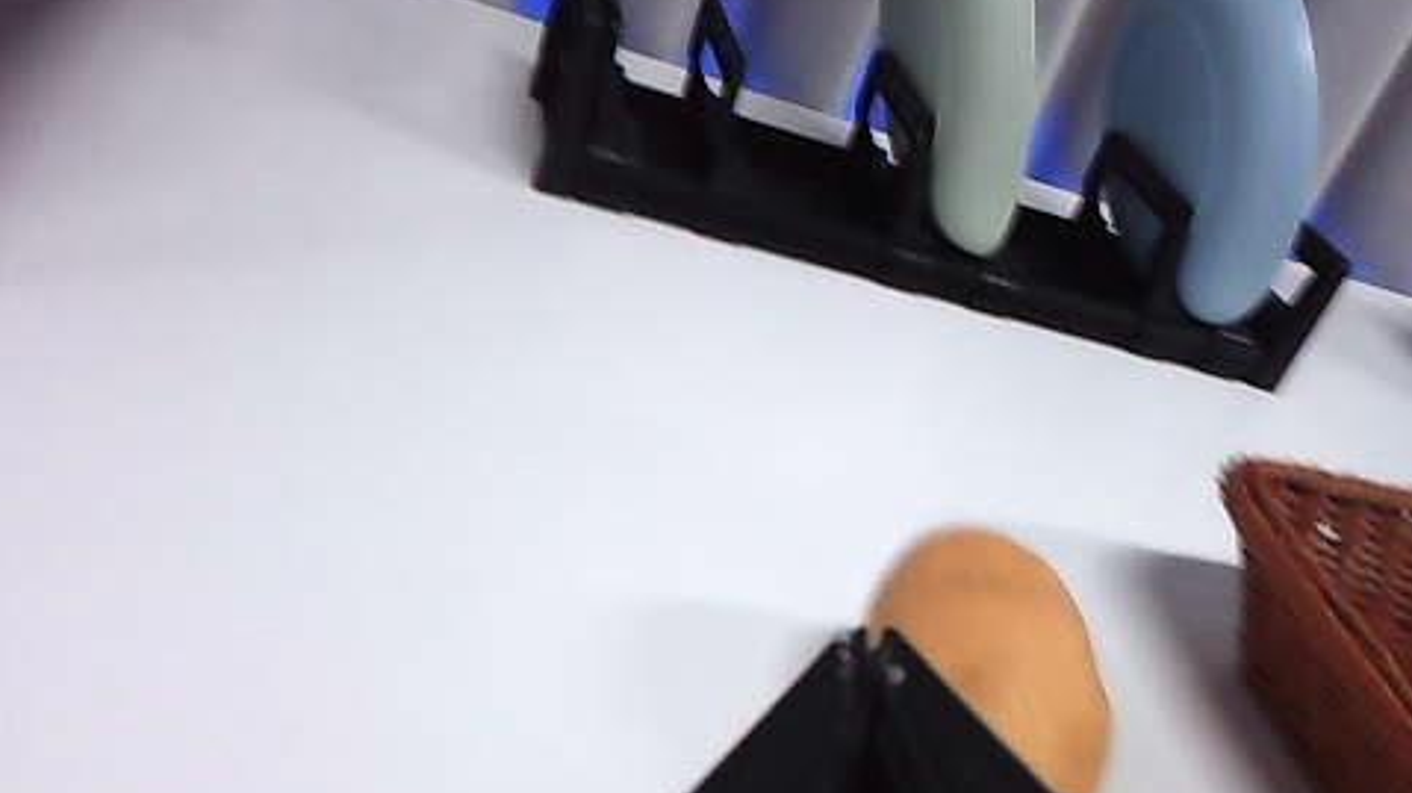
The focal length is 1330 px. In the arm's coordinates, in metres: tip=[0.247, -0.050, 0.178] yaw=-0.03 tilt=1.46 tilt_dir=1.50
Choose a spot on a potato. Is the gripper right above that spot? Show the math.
Potato: pixel (1009, 658)
Spot straight below the gripper: below the picture
Gap right in the picture ≈ 0.072 m
Gap up in the picture ≈ 0.143 m
Picture right, in the arm's axes = (cos(yaw), sin(yaw)) = (cos(-0.03), sin(-0.03)) = (1.000, -0.030)
Picture up, in the arm's axes = (-sin(yaw), cos(yaw)) = (0.030, 1.000)
Move = gap right × picture right + gap up × picture up = 0.072 × (1.000, -0.030) + 0.143 × (0.030, 1.000) = (0.076, 0.141) m
Target = tip + move = (0.247, -0.050) + (0.076, 0.141) = (0.323, 0.091) m
Length of the move = √(0.076² + 0.141²) = 0.160 m
Lined up (within 0.02 m)? 0.160 ≥ 0.02, so no
